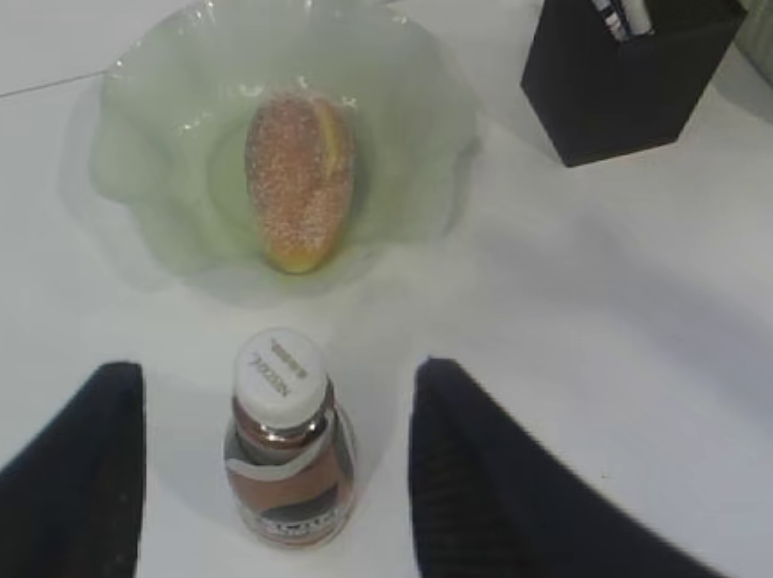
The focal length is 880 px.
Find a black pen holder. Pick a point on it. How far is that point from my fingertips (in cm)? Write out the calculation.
Where the fingertips would meet: pixel (276, 422), depth ≈ 12.0 cm
Black pen holder: pixel (606, 97), depth ≈ 48.1 cm
Forward = object depth - fingertip depth = 48.1 - 12.0 = 36.1 cm
Right of the fingertips ≈ 18.6 cm
Down from the fingertips ≈ -8.3 cm
Total distance = √(forward² + right² + down²) = √(36.1² + 18.6² + (-8.3)²) = 41.4 cm
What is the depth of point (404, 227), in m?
0.486
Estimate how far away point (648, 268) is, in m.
0.494
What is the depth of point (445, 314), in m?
0.485
